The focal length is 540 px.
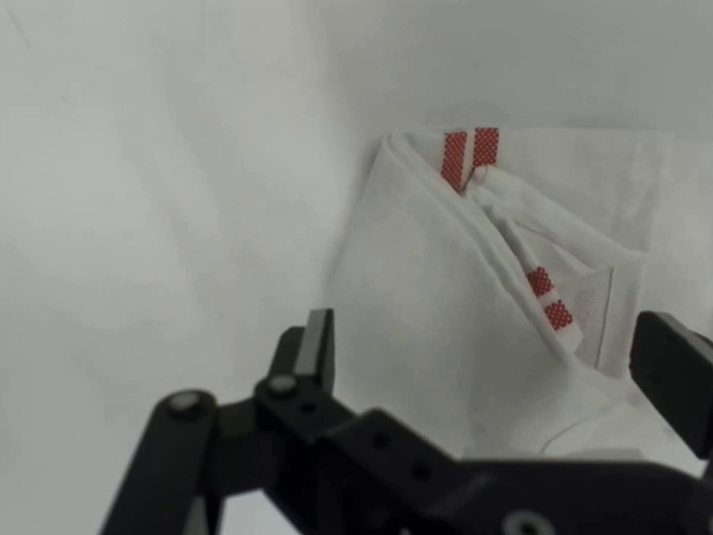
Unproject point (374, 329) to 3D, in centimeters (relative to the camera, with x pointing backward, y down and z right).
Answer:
(-26.4, 3.0, 0.9)

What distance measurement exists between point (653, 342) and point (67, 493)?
0.332 metres

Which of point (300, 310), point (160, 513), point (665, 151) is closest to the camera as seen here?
point (160, 513)

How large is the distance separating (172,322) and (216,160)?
3.54 inches

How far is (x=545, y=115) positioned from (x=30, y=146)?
236 millimetres

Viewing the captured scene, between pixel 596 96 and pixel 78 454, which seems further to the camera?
pixel 78 454

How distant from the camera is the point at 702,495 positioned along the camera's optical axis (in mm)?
77

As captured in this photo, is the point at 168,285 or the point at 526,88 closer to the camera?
the point at 526,88

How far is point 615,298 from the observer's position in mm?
244

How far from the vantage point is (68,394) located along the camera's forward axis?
308 millimetres

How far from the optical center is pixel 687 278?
24.0 cm

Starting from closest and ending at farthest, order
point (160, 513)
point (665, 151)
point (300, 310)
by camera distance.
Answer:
1. point (160, 513)
2. point (665, 151)
3. point (300, 310)

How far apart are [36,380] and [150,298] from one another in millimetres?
87

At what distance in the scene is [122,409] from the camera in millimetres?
308

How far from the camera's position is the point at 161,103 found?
9.82 inches

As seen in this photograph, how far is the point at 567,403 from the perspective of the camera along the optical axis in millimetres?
244

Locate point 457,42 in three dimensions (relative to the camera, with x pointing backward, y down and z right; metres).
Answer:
(-0.226, -0.094, 0.042)

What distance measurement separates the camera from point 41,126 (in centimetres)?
25.9

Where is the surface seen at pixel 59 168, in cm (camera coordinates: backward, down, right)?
(-26.5, -4.7, -14.0)

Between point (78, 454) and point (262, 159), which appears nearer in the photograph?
point (262, 159)

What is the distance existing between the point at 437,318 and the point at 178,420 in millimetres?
166

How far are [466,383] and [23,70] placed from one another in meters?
0.247

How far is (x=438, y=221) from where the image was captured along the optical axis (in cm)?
23.9
